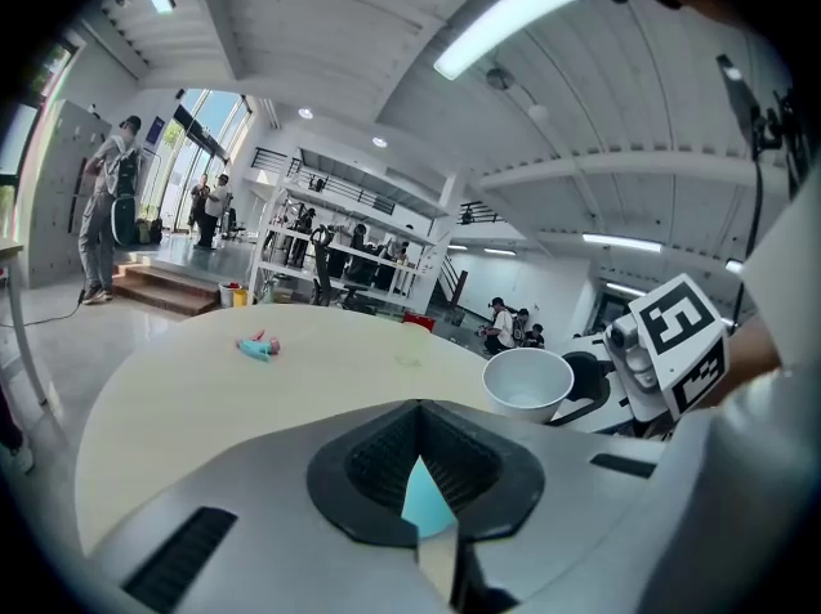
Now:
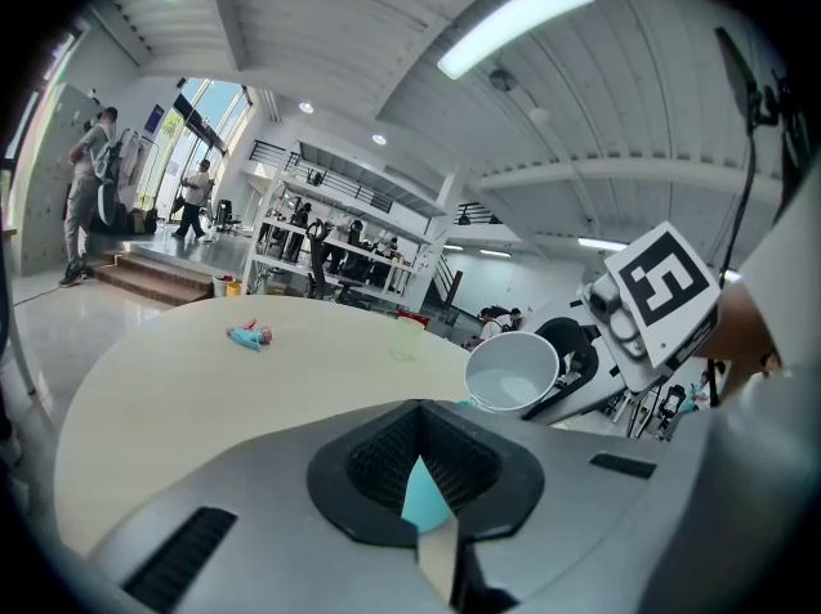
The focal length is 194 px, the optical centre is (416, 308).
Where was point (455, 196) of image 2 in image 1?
[457, 196]
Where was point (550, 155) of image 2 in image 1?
[551, 151]
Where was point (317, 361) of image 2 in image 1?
[325, 369]
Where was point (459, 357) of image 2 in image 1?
[466, 360]
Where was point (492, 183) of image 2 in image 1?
[494, 182]
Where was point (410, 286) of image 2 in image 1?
[415, 288]
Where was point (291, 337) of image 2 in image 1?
[299, 347]
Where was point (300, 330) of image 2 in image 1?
[308, 338]
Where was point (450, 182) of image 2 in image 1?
[452, 182]
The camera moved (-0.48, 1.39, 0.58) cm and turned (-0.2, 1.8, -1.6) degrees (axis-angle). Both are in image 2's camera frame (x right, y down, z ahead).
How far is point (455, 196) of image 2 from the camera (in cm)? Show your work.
Same point in image 1: (457, 196)
Lens distortion: too large to triangulate
Depth ≈ 269.6 cm
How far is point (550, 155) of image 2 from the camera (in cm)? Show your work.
Same point in image 1: (551, 151)
Lens distortion: too large to triangulate
Depth ≈ 166.1 cm
